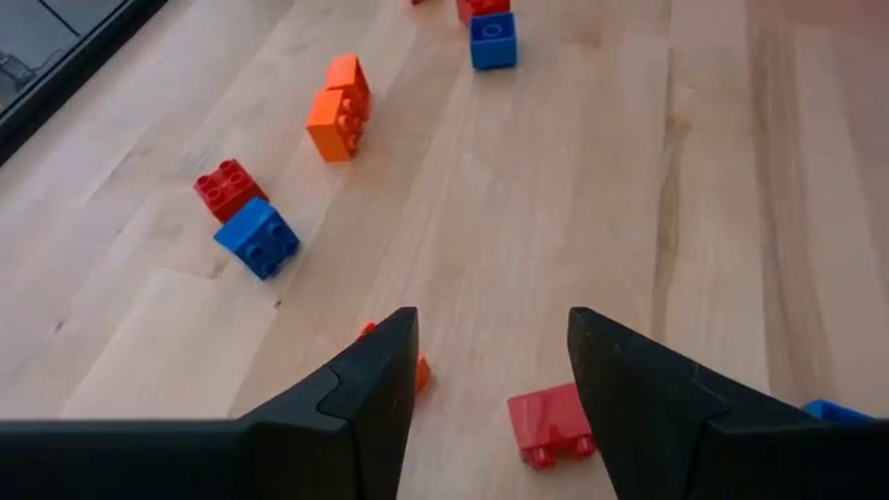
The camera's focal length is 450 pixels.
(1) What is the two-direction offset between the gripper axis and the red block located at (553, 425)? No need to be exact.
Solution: 3 centimetres right, 6 centimetres down
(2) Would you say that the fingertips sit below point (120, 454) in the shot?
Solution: No
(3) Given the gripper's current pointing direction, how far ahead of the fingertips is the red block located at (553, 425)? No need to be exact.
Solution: Around 4 centimetres
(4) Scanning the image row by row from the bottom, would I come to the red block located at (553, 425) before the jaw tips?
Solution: Yes
